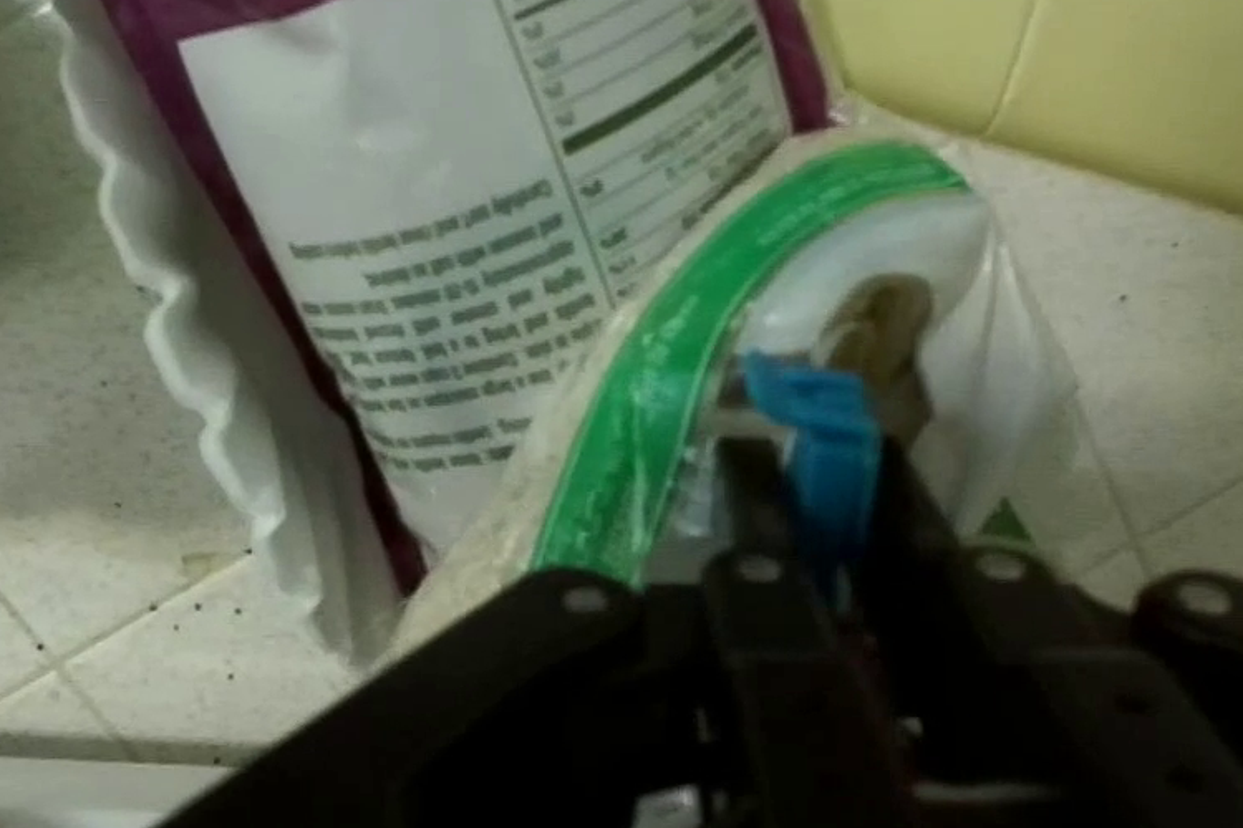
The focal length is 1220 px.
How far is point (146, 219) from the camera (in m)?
0.196
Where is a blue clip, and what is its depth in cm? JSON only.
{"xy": [811, 399], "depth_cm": 15.8}
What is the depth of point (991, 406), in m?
0.186
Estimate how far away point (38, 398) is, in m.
0.241
